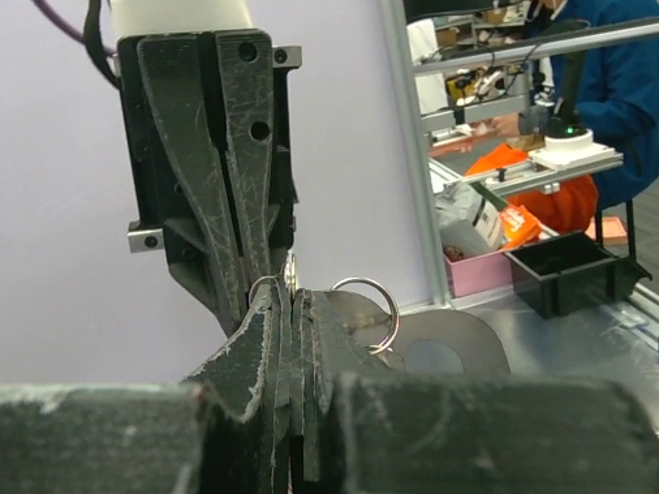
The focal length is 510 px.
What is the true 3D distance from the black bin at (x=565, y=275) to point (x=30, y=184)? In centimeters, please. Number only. 81.3
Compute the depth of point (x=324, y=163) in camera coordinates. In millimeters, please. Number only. 809
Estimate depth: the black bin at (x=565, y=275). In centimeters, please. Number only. 76.5
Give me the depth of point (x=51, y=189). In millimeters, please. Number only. 758
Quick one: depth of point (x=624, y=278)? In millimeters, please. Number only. 784
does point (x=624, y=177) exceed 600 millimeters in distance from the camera Yes
